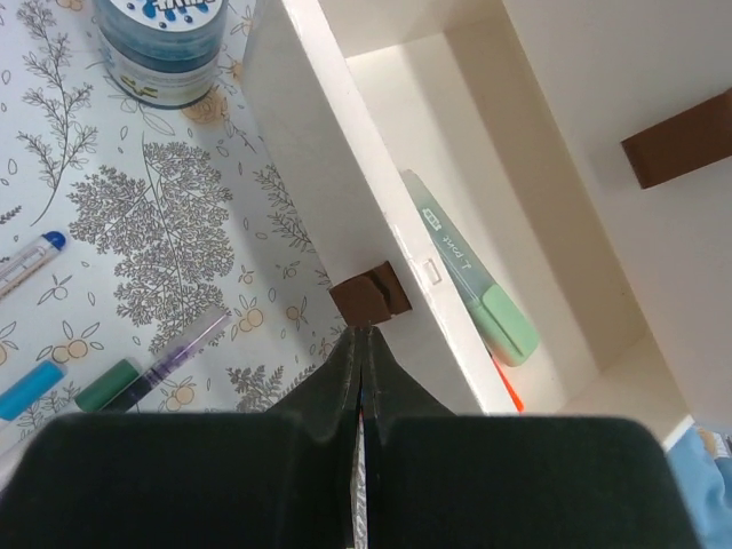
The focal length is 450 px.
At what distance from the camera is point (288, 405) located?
8.3 cm

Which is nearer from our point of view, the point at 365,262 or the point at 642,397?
the point at 365,262

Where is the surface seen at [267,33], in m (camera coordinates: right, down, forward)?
(-0.038, -0.094, 0.171)

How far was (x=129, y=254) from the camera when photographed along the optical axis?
0.256m

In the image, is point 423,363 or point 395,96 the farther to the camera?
point 395,96

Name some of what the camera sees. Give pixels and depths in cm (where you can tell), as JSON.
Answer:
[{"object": "orange-tipped pen", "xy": [510, 390]}, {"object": "green highlighter", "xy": [470, 268], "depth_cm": 22.9}]

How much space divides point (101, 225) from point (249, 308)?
0.313ft

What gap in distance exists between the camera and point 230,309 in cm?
27.5

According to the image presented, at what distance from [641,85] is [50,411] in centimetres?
30.5

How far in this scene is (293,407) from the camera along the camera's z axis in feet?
0.265

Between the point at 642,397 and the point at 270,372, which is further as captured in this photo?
the point at 270,372

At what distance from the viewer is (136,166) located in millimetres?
265

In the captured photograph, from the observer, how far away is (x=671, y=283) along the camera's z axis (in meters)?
0.180

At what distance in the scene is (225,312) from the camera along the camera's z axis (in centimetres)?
27.3

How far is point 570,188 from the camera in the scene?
28.2cm

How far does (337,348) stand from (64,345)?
19.2 centimetres

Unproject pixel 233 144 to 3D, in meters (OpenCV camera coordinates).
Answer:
(-0.086, -0.088, 0.291)

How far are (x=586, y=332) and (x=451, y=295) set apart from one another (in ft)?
0.502
